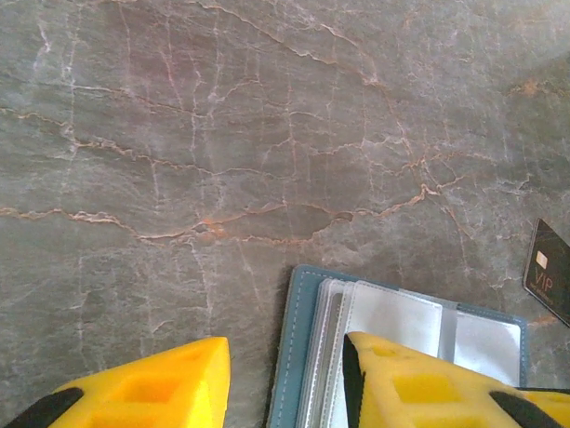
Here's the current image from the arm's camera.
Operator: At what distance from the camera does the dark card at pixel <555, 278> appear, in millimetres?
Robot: 248mm
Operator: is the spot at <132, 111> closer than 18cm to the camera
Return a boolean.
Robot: true
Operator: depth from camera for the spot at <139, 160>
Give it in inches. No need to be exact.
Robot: 5in
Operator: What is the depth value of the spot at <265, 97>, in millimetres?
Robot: 168mm
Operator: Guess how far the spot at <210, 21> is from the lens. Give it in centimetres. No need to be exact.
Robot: 16cm
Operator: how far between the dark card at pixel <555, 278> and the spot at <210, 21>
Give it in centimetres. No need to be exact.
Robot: 27cm
